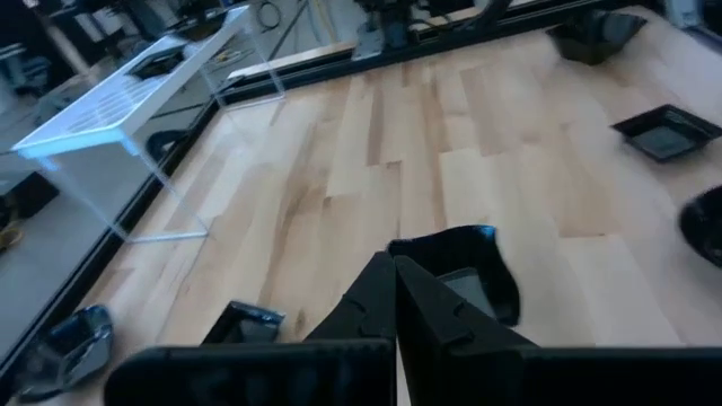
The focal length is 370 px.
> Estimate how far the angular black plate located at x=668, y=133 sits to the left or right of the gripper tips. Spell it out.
Two hundred seventy-six millimetres right.
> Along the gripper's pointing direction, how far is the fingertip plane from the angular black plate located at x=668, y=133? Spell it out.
Two hundred forty-nine millimetres.
